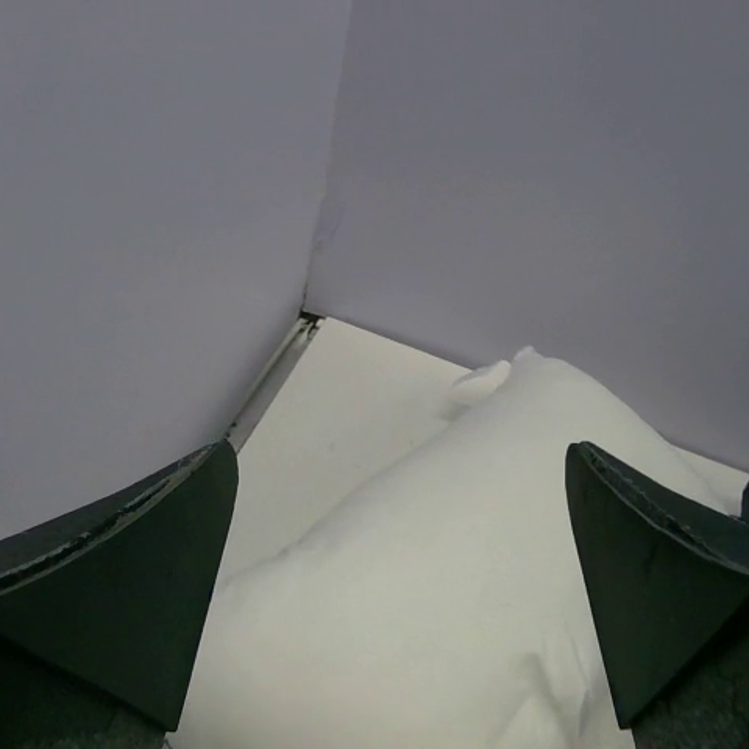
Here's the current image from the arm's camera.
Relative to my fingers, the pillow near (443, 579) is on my right.
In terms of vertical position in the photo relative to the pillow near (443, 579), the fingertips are further up.
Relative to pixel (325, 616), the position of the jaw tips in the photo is higher.
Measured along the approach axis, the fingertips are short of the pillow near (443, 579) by 4 inches.
